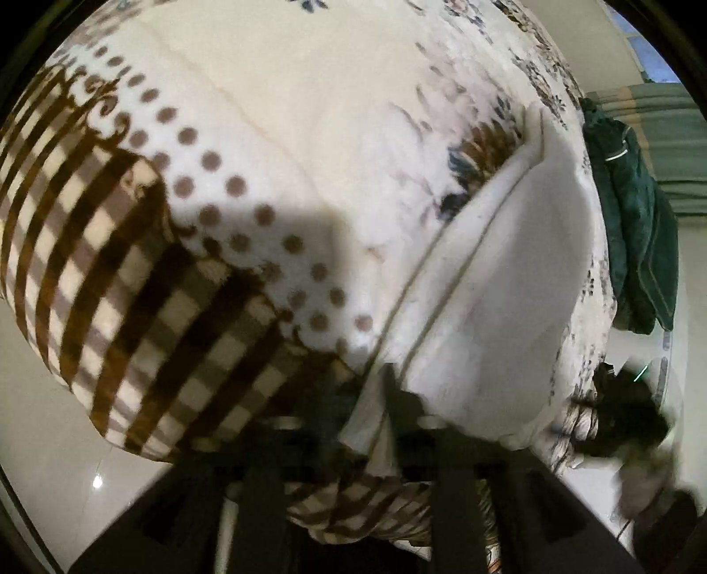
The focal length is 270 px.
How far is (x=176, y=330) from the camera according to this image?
11.1cm

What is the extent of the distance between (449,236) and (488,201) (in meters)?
0.05

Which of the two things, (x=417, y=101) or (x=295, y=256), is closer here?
(x=295, y=256)

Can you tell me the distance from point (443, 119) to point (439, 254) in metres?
0.13

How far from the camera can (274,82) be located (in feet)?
0.38

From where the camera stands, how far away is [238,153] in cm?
11.4

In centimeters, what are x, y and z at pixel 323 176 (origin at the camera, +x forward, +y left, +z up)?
(13.9, 1.6, 7.0)

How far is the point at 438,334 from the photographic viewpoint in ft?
0.54

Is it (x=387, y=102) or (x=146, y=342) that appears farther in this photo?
(x=387, y=102)

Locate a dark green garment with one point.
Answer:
(636, 230)

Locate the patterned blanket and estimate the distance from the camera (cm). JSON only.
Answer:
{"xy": [274, 146], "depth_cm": 12.3}

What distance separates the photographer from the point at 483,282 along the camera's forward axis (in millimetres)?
174

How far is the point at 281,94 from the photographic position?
119 mm

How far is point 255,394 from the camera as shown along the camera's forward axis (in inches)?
5.38

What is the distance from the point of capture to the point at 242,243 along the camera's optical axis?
122 millimetres

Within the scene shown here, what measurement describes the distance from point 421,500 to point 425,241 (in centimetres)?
23.9

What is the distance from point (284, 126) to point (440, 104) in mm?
154

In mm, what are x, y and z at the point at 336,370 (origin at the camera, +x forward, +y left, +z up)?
(156, 9, -40)

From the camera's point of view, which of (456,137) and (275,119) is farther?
(456,137)

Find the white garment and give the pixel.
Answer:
[495, 283]
